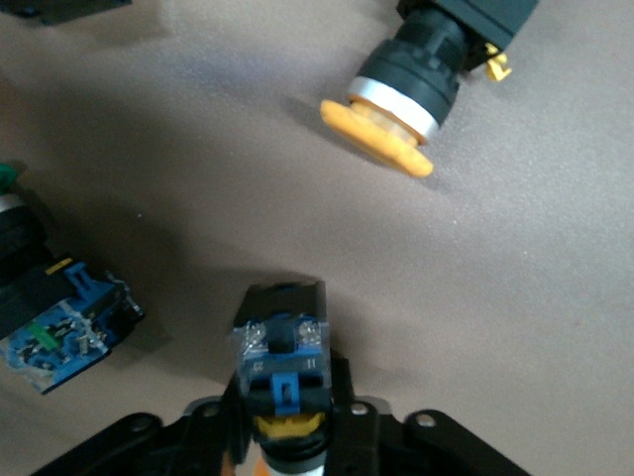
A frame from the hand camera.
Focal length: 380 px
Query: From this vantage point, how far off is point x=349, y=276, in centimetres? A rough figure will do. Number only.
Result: 15
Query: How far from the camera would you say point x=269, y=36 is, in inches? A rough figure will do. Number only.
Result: 5
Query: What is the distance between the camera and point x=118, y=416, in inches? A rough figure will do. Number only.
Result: 7
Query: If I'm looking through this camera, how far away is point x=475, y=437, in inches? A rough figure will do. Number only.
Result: 4
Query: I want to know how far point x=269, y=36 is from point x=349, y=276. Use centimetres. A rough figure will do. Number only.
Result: 9
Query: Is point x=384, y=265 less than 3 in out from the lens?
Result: nope
